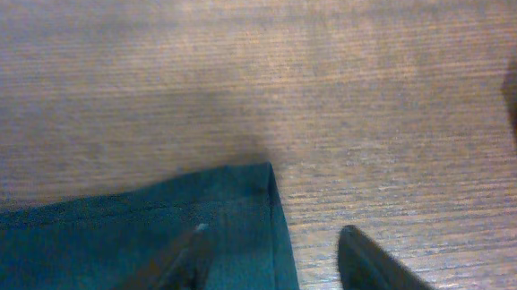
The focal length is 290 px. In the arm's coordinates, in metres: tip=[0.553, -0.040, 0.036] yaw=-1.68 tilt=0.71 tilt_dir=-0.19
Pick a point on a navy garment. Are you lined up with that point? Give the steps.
Navy garment: at (68, 246)
Spot straight below the gripper: (264, 232)
Error right in the picture ≈ -0.086 m
Error up in the picture ≈ -0.007 m
Picture right, in the arm's axes = (cos(yaw), sin(yaw)) = (cos(-1.68), sin(-1.68)) = (-0.109, -0.994)
Picture up, in the arm's axes = (-sin(yaw), cos(yaw)) = (0.994, -0.109)
Move = error right · picture right + error up · picture up = -0.086 · (-0.109, -0.994) + (-0.007) · (0.994, -0.109) = (0.002, 0.086) m
Target = tip + move = (0.553, -0.040) + (0.002, 0.086) = (0.555, 0.046) m
Distance to move = √(0.002² + 0.086²) = 0.086 m
Lined up (within 0.02 m)? 0.086 ≥ 0.02, so no
